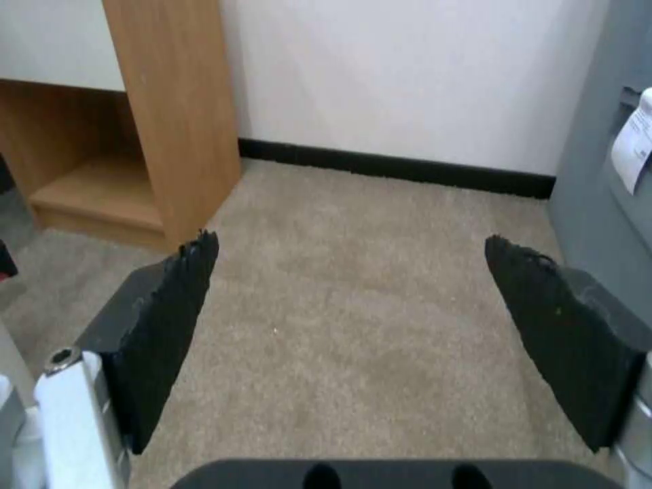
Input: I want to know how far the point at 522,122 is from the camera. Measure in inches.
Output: Somewhere near 30.7 inches.
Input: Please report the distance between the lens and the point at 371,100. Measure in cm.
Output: The point at 371,100 sits about 85.3 centimetres away.
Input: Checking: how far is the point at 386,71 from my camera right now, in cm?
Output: It's about 81.1 centimetres away.
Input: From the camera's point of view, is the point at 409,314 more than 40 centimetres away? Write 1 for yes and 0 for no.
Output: 1
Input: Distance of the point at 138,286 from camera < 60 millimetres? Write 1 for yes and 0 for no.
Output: 0
